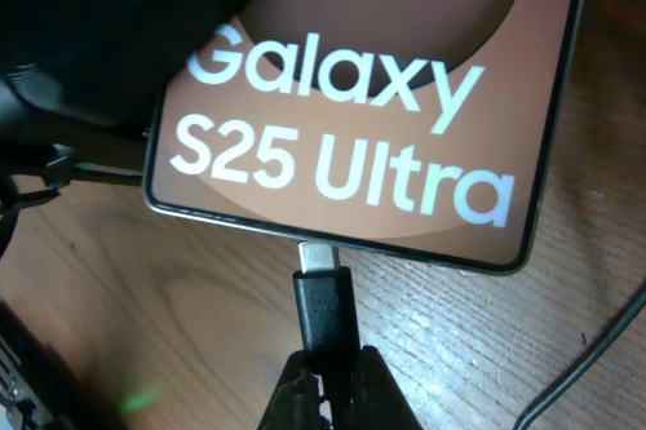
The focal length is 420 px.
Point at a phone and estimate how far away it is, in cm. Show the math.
Pixel: (355, 116)
Edges: (179, 73), (549, 139)
Span in the image = √((549 − 179)² + (139 − 73)²) = 376 px
Actual span ≈ 6.9 cm
Depth = focal length × actual span / span in the image = 420 × 6.9 / 376 = 7.7 cm
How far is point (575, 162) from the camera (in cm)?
15.9
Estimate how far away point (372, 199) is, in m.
0.076
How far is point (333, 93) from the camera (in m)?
0.077
